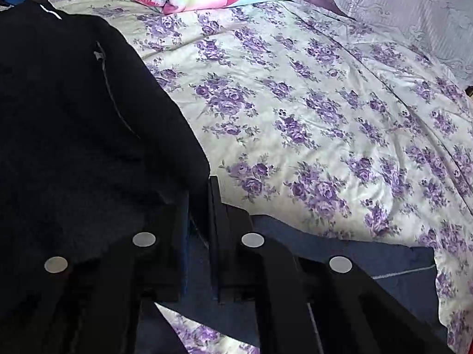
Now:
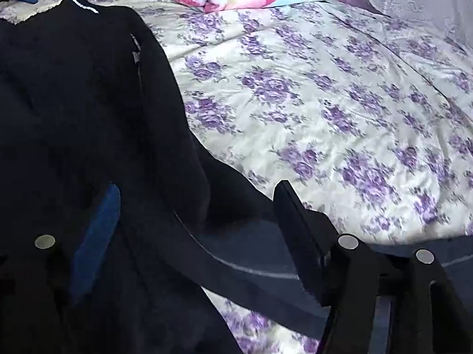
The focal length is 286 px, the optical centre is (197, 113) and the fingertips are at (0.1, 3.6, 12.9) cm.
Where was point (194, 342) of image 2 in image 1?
[149, 353]
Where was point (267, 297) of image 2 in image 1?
[213, 312]
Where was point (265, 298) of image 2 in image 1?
[214, 312]
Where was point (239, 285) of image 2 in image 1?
[187, 302]
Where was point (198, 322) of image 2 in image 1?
[151, 335]
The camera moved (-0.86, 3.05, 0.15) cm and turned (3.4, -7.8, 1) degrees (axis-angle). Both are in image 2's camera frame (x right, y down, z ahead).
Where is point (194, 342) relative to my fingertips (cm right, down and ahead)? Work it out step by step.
Match in image 1: (149, 353)
Lens distortion: too large to triangulate
Depth ≈ 12.3 cm
Right of the camera ≈ -0.2 cm
Down from the camera ≈ 13.0 cm
Offset = (right, down, depth) − fingertips = (-0.2, 13.0, 12.3) − (0.1, 3.6, 12.9) = (-0.3, 9.4, -0.6) cm
Between the fingers? no
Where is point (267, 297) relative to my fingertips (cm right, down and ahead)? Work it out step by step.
Match in image 1: (213, 312)
Lens distortion: too large to triangulate
Depth ≈ 14.9 cm
Right of the camera ≈ 4.4 cm
Down from the camera ≈ 11.6 cm
Offset = (right, down, depth) − fingertips = (4.4, 11.6, 14.9) − (0.1, 3.6, 12.9) = (4.3, 8.0, 2.0) cm
Between the fingers? no
